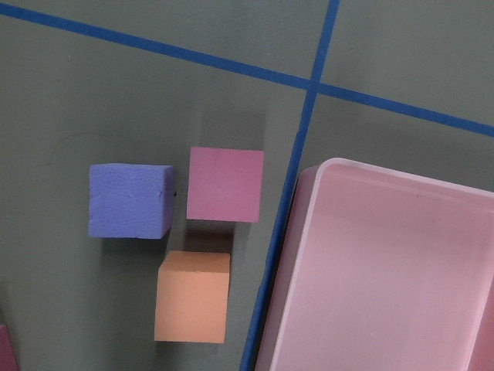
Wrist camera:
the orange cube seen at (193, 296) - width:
2 inches.
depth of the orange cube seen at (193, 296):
12 inches.
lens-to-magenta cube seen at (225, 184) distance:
12 inches.
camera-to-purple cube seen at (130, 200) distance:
11 inches.
